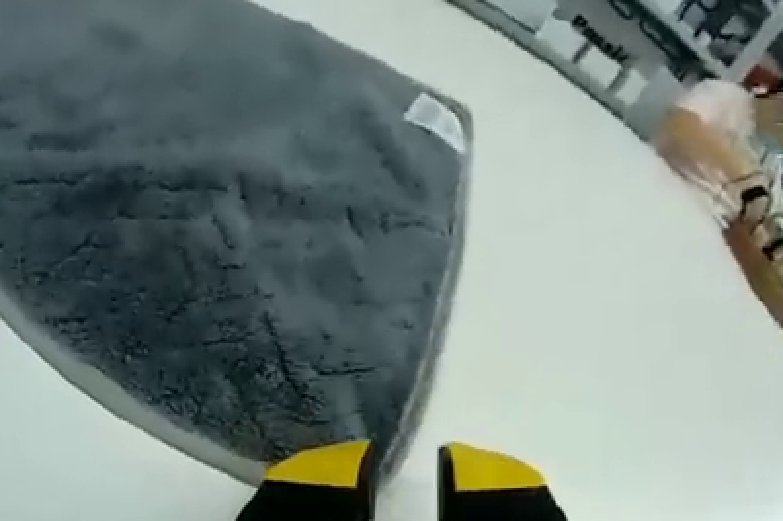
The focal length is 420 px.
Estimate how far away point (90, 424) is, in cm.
8.8
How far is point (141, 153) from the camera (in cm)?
15.6
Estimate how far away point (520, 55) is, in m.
0.795
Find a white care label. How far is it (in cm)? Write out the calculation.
Pixel: (424, 112)
Opposite edges: (413, 104), (464, 137)
Size in pixels = √((464 - 413)² + (137 - 104)²) = 61 px
True size ≈ 4.7 cm
Depth = focal length × true size / size in pixels = 420 × 4.7 / 61 = 32.4 cm
